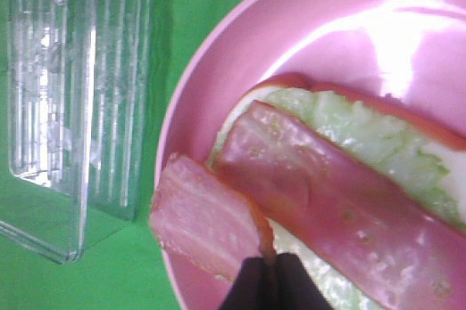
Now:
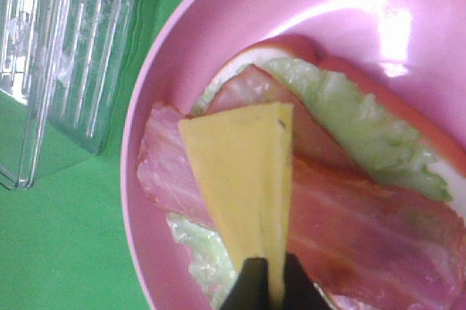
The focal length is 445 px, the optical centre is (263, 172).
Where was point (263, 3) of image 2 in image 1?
[253, 52]
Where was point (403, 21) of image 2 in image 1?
[371, 40]
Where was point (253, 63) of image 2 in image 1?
[255, 99]
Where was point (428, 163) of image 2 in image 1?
[421, 146]
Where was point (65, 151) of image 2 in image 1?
[104, 226]
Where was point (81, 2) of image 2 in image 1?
[101, 93]
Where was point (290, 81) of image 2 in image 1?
[289, 107]
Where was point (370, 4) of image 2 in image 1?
[341, 33]
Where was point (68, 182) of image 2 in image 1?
[110, 254]
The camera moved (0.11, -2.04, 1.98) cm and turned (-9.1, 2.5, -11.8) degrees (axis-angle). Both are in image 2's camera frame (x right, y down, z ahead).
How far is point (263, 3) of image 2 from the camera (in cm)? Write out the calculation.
Match in image 1: (253, 52)
Lens distortion: small
With the camera's turn undone = (253, 52) rotated by (9.1, -2.5, 11.8) degrees = (266, -29)
Disparity in y = -29 - 3 = -32 px
Pixels from centre = -29 - 172 = -201 px
Depth = (focal length * move down - pixels from centre * move ahead) / disparity = (445 * (-2.04) - (-201) * 1.98) / (-32) = (-907.8 - (-397.98)) / (-32) = -509.82 / (-32) = 15.9 cm
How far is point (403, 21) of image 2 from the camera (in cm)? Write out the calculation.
Match in image 1: (371, 40)
Lens distortion: small
With the camera's turn undone = (371, 40) rotated by (9.1, -2.5, 11.8) degrees = (390, -14)
Disparity in y = -14 - 21 = -35 px
Pixels from centre = -14 - 172 = -186 px
Depth = (focal length * move down - pixels from centre * move ahead) / disparity = (445 * (-2.04) - (-186) * 1.98) / (-35) = (-907.8 - (-368.28)) / (-35) = -539.52 / (-35) = 15.4 cm
